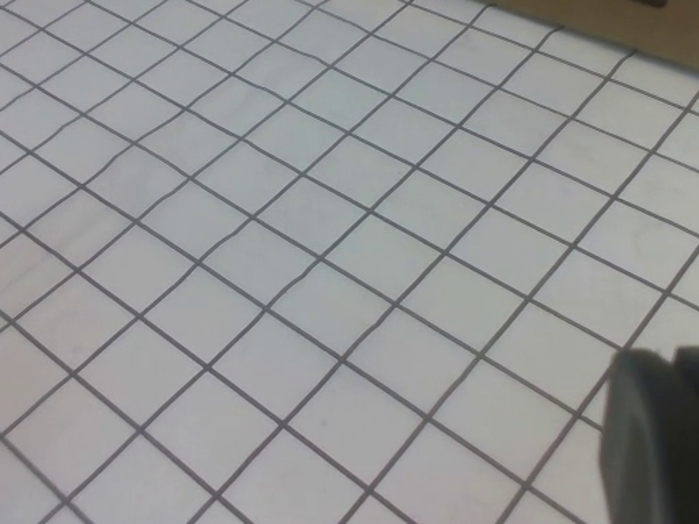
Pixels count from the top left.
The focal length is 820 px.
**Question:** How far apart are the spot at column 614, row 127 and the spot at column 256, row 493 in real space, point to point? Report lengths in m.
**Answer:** Just about 0.273 m.

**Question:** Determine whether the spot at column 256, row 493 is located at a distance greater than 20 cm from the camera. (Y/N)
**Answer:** Y

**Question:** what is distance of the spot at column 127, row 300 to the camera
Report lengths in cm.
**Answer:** Roughly 40.5 cm.

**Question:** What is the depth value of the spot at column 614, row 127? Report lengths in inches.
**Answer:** Its depth is about 17.7 in.

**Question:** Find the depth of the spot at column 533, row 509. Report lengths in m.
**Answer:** Looks like 0.318 m.

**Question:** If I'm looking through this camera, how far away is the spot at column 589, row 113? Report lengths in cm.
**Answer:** Around 45.9 cm.

